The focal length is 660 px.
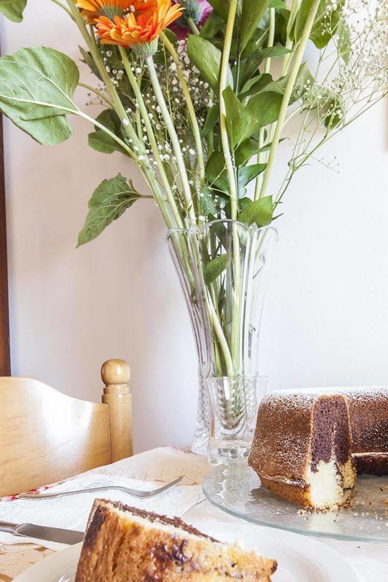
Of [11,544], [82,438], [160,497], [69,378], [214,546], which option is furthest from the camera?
[69,378]

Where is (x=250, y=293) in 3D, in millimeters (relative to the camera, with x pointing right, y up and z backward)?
(92, -3, -1079)

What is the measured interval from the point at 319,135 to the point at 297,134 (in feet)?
0.17

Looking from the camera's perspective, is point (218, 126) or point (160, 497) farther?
point (218, 126)

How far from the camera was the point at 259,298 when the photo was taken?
3.62 ft

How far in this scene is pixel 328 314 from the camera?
1260 millimetres

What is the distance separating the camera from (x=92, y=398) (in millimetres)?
1641

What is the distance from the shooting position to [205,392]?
1.01m

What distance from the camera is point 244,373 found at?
1.04m

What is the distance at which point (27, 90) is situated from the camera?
1067mm

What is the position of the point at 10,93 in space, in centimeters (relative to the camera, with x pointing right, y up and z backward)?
(-29, 31, -105)

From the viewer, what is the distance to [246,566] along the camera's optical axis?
0.43 m

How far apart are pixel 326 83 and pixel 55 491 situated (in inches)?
34.2

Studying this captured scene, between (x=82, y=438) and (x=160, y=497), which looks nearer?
(x=160, y=497)

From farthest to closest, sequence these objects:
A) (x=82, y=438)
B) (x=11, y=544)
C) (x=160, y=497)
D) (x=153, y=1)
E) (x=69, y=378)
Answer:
(x=69, y=378)
(x=82, y=438)
(x=153, y=1)
(x=160, y=497)
(x=11, y=544)

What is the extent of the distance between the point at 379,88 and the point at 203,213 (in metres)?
0.41

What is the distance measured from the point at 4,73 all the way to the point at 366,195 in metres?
0.66

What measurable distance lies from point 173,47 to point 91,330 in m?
0.75

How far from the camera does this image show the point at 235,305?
1.05m

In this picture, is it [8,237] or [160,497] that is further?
[8,237]

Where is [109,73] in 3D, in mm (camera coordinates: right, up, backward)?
(-153, 393, -1193)

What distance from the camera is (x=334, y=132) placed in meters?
1.19

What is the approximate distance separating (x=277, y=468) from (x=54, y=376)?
1051 mm
